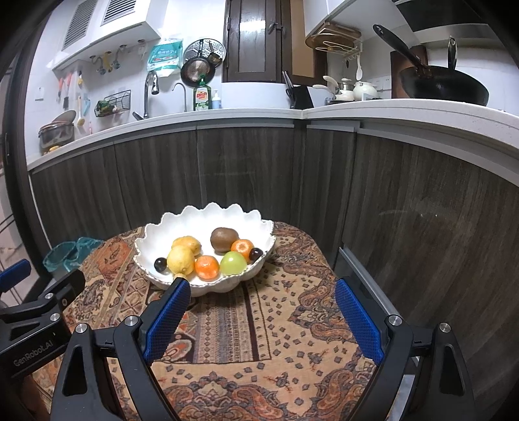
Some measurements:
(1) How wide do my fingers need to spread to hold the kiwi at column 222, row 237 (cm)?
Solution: 4.9 cm
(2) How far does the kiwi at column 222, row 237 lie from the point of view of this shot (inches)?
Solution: 15.6 in
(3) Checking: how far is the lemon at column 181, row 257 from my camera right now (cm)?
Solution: 32.8 cm
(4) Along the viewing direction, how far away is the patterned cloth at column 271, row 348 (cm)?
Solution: 23.2 cm
